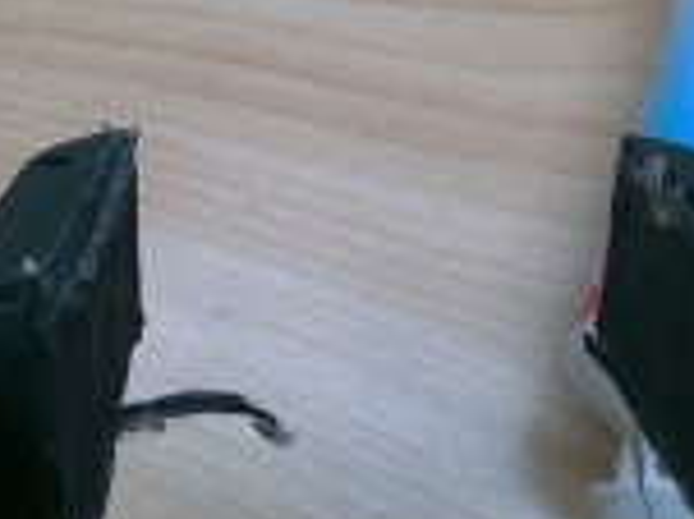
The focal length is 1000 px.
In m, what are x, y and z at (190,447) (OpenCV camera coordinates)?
(-0.023, 0.028, 0.150)

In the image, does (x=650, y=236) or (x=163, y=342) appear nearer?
(x=650, y=236)

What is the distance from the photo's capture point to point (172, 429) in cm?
15.2

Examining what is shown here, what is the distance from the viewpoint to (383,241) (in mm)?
171

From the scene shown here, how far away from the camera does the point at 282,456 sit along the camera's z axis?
0.493 ft

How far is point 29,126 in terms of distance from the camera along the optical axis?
181mm

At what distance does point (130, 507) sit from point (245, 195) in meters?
0.06

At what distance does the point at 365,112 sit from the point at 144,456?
0.248 ft

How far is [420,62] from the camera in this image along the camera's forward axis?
0.19m

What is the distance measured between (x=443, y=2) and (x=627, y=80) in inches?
1.57

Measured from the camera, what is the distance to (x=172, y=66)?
191 mm

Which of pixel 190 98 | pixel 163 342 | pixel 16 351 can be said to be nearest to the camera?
pixel 16 351

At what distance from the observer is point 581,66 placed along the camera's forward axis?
19.5 cm

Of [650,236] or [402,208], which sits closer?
[650,236]

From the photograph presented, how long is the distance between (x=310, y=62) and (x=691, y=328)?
119 mm

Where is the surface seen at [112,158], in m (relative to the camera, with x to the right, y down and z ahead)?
(-0.023, -0.010, 0.095)

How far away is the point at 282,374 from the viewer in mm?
157

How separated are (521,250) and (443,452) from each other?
0.04m

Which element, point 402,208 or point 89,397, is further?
point 402,208

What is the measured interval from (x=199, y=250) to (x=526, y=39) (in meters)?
0.08

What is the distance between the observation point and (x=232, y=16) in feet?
0.65

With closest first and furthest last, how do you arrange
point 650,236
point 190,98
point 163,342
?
point 650,236 → point 163,342 → point 190,98

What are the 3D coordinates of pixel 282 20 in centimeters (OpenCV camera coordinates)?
(-1.3, -4.8, 19.8)
